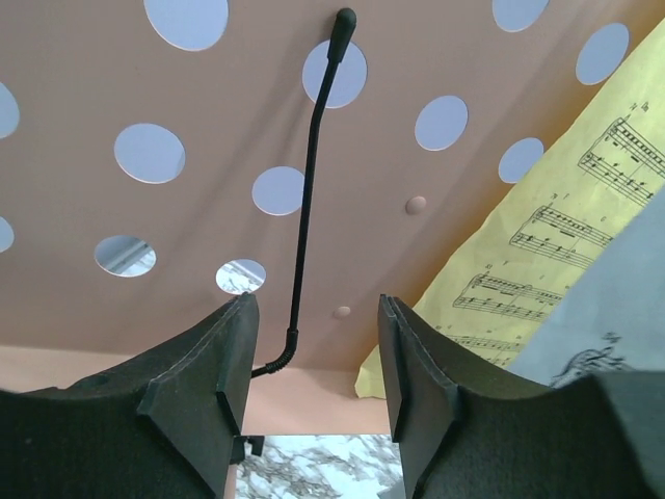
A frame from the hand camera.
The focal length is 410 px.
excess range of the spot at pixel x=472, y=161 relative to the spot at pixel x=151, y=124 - 0.041 m
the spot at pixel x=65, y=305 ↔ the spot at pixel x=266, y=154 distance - 0.094 m
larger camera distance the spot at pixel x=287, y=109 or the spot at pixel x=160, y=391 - the spot at pixel x=287, y=109
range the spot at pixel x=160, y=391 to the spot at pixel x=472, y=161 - 0.134 m
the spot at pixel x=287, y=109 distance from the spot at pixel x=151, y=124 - 0.039 m
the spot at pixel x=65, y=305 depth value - 0.149 m
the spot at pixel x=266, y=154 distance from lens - 0.131 m
